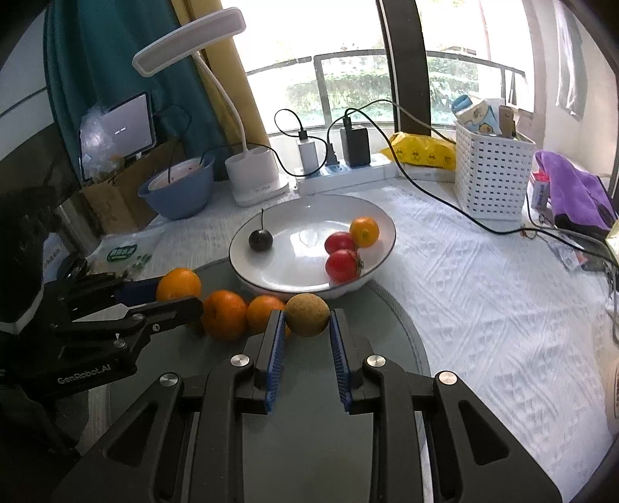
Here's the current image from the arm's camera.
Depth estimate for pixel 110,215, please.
approximately 389 mm

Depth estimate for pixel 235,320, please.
approximately 180 mm

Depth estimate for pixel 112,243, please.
approximately 401 mm

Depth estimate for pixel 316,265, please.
approximately 246 mm

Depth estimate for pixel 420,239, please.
approximately 252 mm

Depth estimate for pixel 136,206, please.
approximately 393 mm

